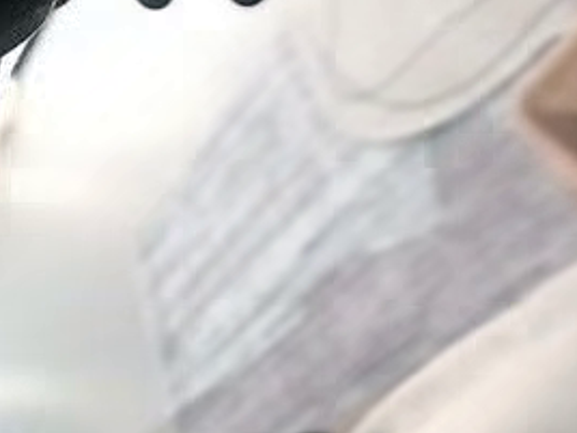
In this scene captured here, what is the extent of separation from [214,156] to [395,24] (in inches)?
15.02

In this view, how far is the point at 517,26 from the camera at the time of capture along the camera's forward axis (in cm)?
75.9

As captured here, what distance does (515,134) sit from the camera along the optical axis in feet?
2.44

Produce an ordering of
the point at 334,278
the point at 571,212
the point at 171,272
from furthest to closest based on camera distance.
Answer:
the point at 171,272
the point at 334,278
the point at 571,212

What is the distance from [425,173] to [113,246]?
0.73 meters

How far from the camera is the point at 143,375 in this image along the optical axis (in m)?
1.17

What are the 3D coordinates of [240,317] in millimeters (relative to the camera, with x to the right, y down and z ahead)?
(-72, 148, 1009)

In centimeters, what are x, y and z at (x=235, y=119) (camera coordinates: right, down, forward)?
(-8.5, -15.9, 110.4)

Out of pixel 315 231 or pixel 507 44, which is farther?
pixel 315 231

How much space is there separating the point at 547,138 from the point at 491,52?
1.092 feet

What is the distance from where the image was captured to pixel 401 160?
2.768 feet

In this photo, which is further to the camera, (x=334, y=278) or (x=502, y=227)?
(x=334, y=278)

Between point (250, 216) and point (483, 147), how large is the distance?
14.85 inches

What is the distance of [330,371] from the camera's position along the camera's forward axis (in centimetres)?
86.7

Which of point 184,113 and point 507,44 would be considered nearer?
point 507,44

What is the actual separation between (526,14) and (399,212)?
0.25 m

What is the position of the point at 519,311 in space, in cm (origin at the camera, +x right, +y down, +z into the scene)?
(14.0, 5.7, 46.4)

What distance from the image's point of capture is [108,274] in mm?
1332

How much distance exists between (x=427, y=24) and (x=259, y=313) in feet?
1.45

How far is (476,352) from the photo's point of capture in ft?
1.52

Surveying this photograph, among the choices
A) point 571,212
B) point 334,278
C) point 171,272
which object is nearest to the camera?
point 571,212

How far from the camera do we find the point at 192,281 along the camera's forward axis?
3.644 ft

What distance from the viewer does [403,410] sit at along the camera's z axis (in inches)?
19.06
